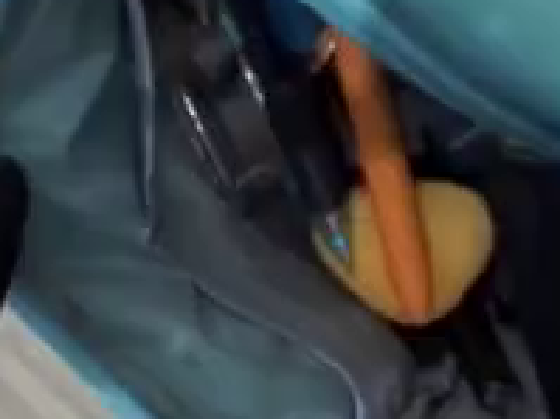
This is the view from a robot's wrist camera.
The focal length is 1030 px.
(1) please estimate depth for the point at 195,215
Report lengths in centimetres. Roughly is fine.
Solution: The point at 195,215 sits about 23 cm away.
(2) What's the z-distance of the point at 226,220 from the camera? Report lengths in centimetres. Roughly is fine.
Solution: Roughly 23 cm from the viewpoint.
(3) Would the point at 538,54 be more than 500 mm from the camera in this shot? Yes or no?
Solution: no
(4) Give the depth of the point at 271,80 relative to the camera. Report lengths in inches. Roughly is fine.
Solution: Roughly 9 in from the viewpoint.
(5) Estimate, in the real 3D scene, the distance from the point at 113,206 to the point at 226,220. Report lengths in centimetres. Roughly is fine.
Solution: Roughly 3 cm.
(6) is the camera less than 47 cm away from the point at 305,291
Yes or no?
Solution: yes
